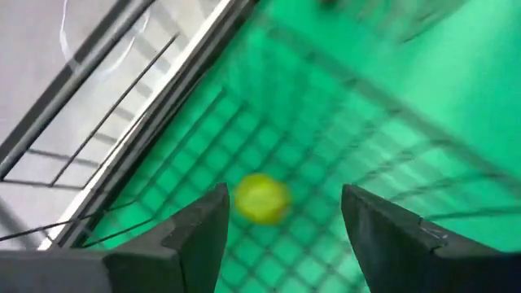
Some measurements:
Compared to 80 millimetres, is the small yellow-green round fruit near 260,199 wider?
no
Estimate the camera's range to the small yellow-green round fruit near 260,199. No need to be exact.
The small yellow-green round fruit near 260,199 sits about 8 inches away.
